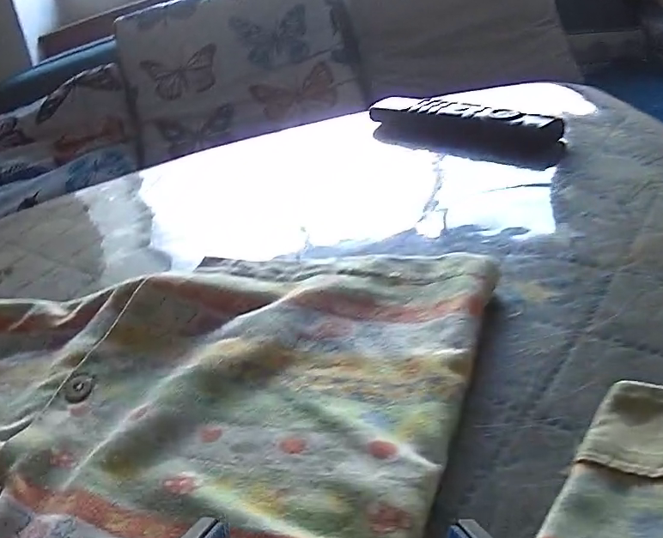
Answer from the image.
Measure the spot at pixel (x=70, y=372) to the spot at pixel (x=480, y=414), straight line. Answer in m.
0.187
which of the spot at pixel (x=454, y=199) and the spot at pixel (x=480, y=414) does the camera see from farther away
spot at pixel (x=454, y=199)
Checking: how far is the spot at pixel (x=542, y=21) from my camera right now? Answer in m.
1.678
